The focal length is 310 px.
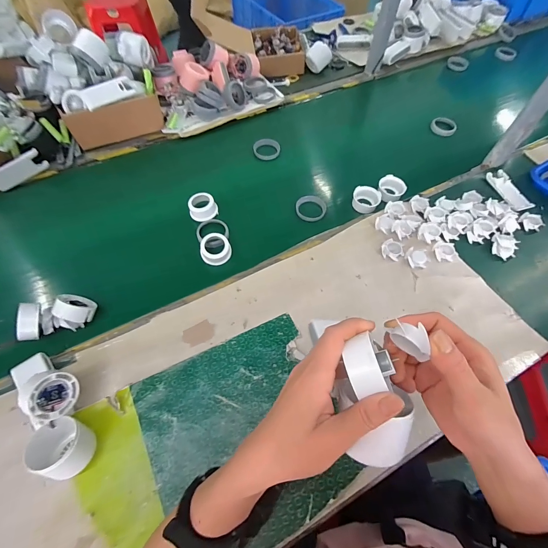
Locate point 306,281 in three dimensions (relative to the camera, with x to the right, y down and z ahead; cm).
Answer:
(5.5, 1.3, 51.3)

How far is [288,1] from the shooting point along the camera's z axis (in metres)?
2.137

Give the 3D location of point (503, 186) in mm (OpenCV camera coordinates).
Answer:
(479, -182, 637)

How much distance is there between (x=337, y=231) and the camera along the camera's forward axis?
1.868 feet

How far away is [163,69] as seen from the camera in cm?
74.6

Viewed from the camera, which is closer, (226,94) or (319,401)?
(319,401)

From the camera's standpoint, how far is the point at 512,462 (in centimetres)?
22.6

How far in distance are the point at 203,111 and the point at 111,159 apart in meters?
0.232

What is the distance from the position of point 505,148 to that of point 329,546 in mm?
766

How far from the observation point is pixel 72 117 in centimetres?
60.9

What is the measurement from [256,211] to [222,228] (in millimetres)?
73

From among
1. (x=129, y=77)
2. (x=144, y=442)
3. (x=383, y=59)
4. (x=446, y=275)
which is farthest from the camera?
(x=383, y=59)

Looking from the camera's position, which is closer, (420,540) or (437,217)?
(420,540)

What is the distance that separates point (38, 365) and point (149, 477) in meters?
0.213

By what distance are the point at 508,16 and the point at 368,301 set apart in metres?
1.222

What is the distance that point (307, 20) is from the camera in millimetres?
1771

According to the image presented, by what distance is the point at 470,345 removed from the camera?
0.809 feet

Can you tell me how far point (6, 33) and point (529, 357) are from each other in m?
2.639

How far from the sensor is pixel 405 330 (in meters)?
0.236

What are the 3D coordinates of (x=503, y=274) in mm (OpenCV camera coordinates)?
(416, 0, 552)

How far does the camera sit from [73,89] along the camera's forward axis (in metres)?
0.622

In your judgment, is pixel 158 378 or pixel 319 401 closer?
pixel 319 401

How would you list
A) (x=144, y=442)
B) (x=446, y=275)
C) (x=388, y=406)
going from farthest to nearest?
(x=446, y=275), (x=144, y=442), (x=388, y=406)
